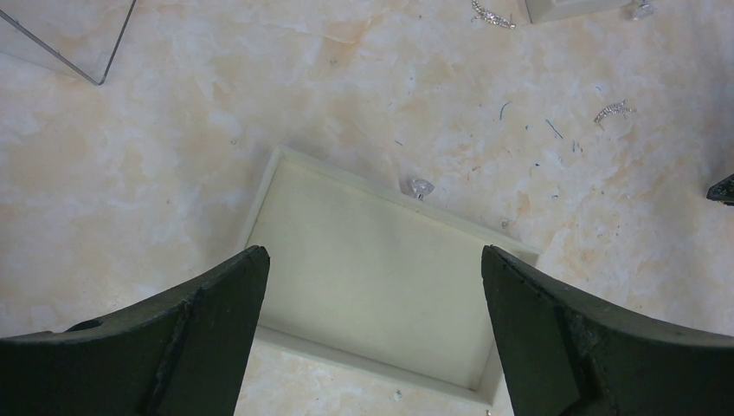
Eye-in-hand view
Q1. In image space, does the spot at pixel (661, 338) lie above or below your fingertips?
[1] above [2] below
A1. 2

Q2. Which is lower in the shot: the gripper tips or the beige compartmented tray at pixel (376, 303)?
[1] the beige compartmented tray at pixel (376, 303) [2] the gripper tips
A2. 1

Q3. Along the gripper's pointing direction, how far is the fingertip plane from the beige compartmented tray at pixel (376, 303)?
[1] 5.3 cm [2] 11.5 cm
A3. 1

